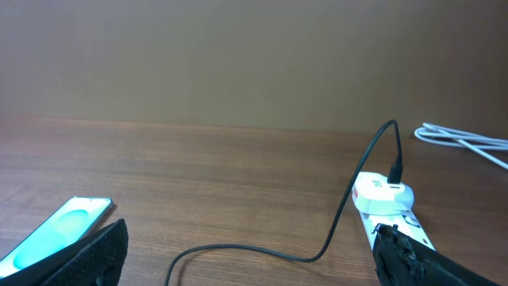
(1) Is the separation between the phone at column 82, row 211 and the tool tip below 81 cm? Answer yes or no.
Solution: Yes
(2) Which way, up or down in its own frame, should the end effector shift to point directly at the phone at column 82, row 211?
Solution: Down
